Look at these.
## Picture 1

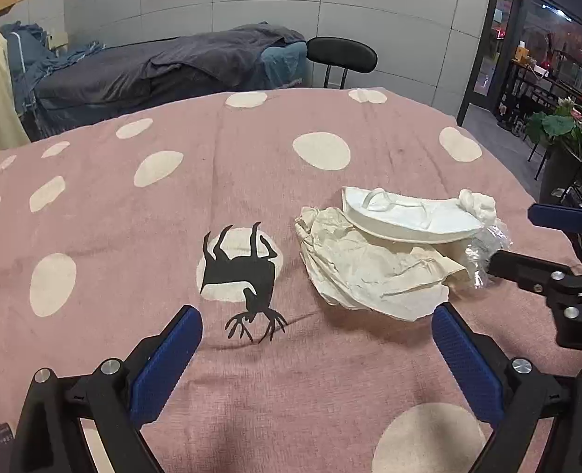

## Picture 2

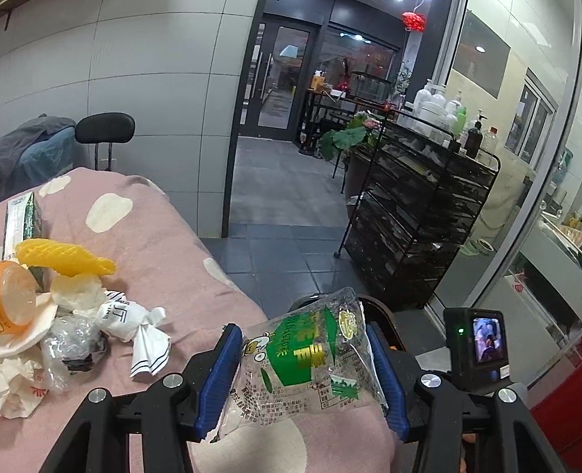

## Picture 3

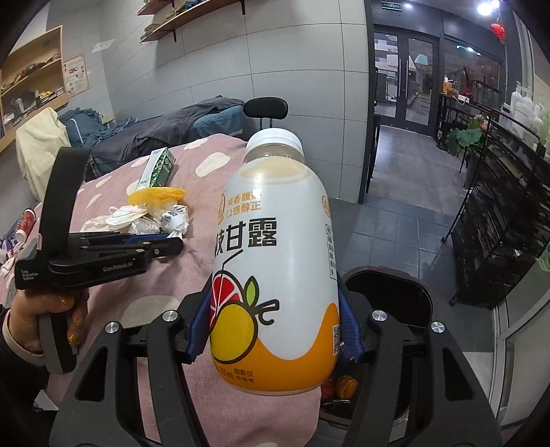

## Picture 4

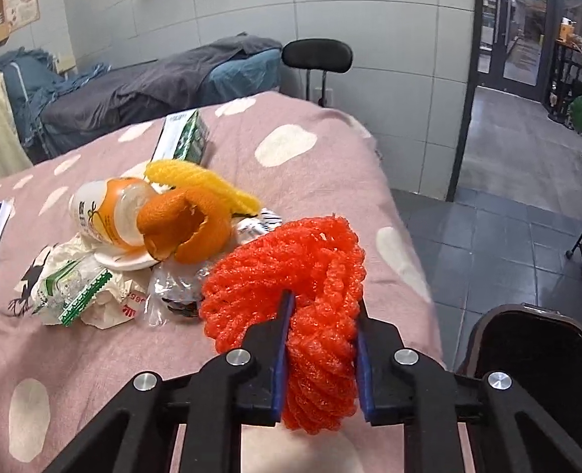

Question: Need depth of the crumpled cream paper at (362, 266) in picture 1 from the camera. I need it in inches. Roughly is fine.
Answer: 8 in

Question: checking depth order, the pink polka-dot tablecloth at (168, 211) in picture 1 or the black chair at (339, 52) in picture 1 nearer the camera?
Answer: the pink polka-dot tablecloth

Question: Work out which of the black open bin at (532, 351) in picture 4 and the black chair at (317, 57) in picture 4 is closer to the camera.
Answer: the black open bin

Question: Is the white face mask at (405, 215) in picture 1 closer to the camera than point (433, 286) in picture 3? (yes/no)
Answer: yes

